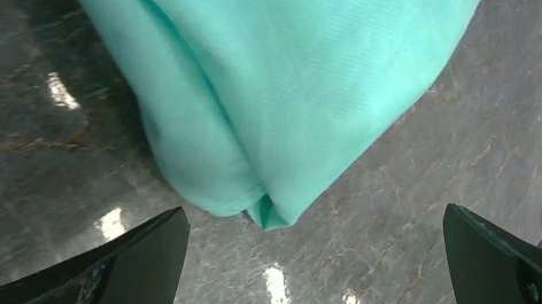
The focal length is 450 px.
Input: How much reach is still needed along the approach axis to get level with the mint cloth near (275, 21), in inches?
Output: Approx. 1.7 in.
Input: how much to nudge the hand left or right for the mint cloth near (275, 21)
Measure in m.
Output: That's 0.012 m left.
